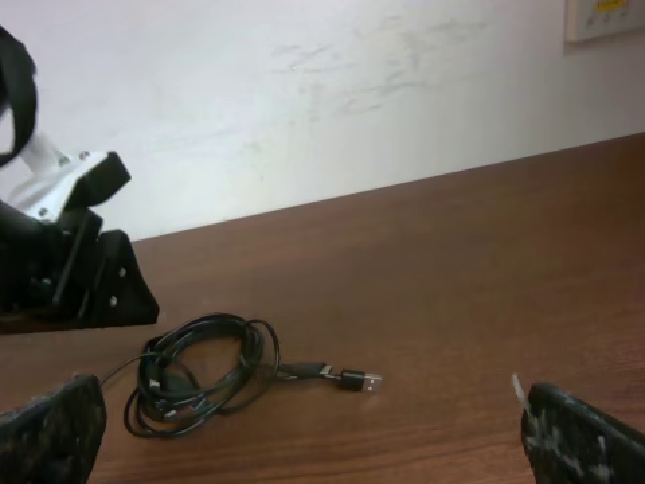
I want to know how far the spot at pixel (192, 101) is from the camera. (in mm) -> 570 millimetres
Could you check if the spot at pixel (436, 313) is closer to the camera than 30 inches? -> yes
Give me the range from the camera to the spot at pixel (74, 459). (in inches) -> 3.3 inches
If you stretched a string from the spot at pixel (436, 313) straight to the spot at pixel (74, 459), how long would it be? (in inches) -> 12.8 inches
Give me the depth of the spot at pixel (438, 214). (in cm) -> 52.8 centimetres
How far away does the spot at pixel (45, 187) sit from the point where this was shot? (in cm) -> 28.1 centimetres
